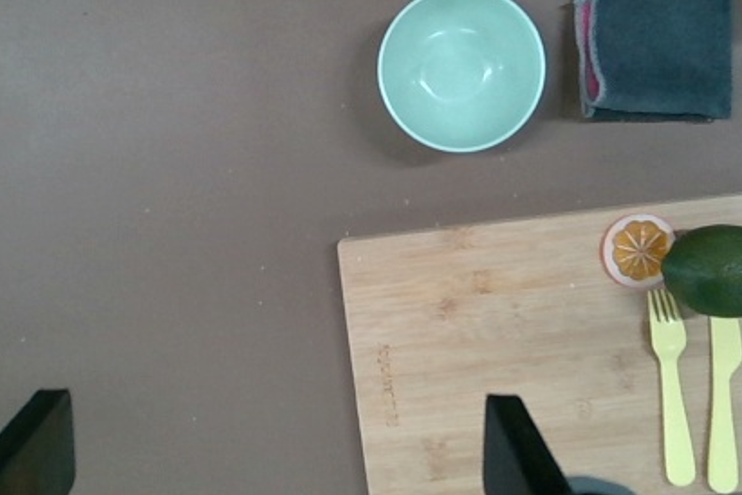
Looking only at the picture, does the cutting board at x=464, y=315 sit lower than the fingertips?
No
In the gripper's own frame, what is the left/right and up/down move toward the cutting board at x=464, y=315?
Right by 120 mm, down by 111 mm
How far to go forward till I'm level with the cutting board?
379 mm
